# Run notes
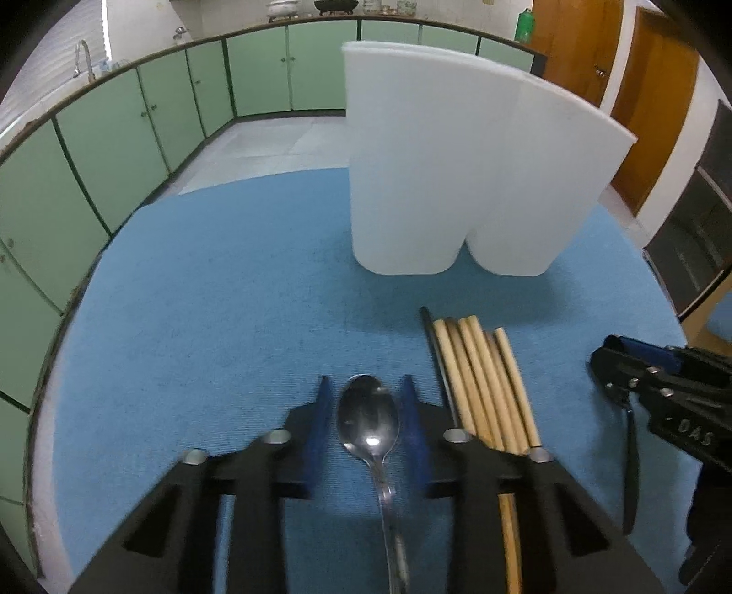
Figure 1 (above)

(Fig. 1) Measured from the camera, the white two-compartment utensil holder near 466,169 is 10 cm away.
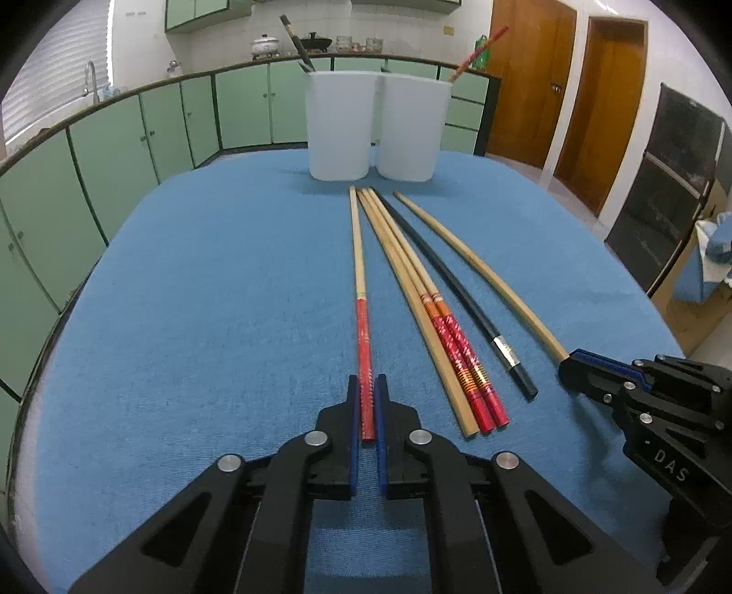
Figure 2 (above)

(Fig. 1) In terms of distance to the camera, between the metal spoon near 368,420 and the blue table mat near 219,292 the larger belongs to the blue table mat.
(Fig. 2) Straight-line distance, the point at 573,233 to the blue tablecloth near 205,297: 38 cm.
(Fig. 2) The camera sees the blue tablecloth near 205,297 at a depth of 16 cm.
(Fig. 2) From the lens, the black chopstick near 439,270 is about 19 cm away.
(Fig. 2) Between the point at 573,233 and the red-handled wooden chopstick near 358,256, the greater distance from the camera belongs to the point at 573,233.
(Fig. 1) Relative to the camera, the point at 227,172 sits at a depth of 118 cm.
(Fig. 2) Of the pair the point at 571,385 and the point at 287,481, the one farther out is the point at 571,385.
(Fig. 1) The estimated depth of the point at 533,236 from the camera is 14 cm.
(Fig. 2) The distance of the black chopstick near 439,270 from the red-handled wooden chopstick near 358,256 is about 6 cm.
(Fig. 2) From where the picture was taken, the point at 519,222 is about 26 cm away.
